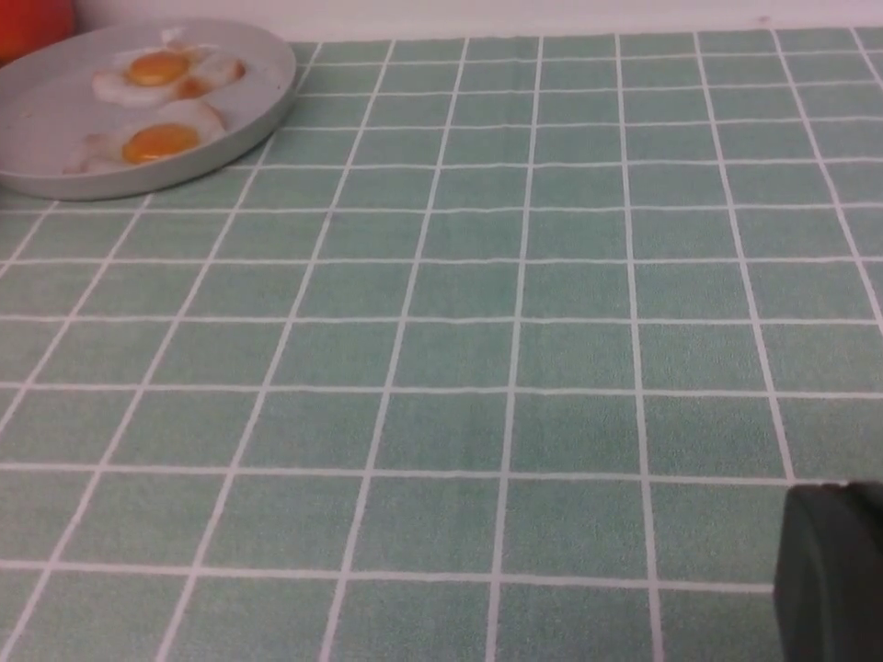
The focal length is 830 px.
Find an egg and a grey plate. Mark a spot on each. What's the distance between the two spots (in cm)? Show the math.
Egg: at (185, 125), depth ≈ 45.6 cm
Grey plate: at (30, 111), depth ≈ 49.0 cm
Difference in the image plane ≈ 10.4 cm
Depth difference = 49.0 − 45.6 = 3.4 cm
Total distance = √(difference in the image plane² + depth difference²) = √(10.4² + 3.4²) = 10.9 cm
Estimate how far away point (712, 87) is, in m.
0.482
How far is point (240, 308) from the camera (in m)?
0.361
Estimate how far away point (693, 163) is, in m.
0.425
